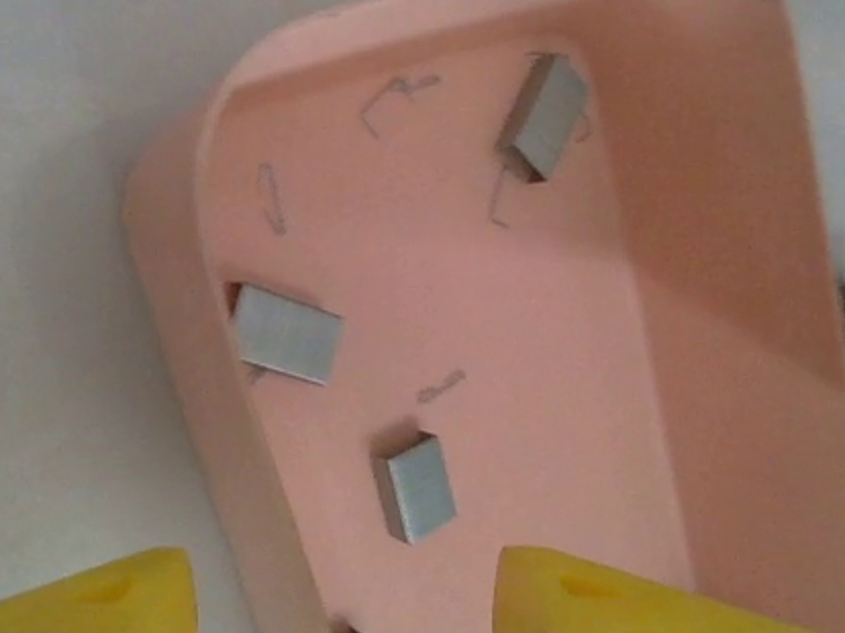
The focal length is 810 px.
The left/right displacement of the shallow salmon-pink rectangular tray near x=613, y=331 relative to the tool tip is 6.5 centimeters to the right.
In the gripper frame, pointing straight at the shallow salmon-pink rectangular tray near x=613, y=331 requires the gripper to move down.
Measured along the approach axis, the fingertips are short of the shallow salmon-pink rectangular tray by 9.9 centimeters.
